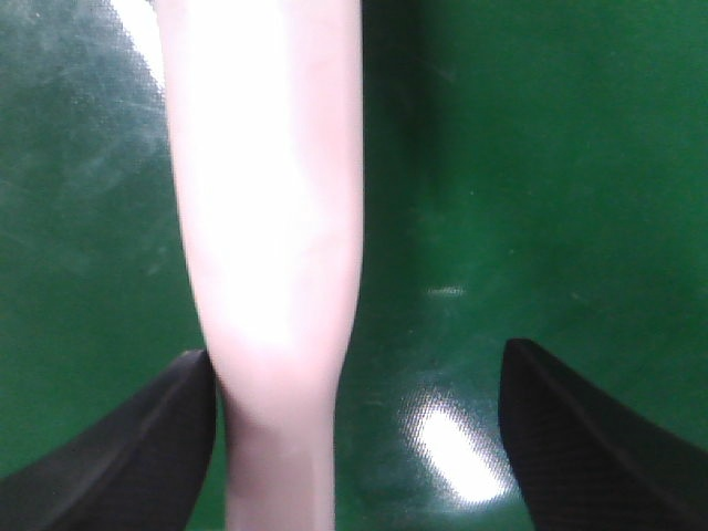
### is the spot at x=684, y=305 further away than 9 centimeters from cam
Yes.

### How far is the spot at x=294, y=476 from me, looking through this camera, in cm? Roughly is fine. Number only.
12

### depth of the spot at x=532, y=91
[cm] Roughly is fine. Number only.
16

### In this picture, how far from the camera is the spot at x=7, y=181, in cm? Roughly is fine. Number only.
17

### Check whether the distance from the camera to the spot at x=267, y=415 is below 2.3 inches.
No.

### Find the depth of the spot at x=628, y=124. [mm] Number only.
167

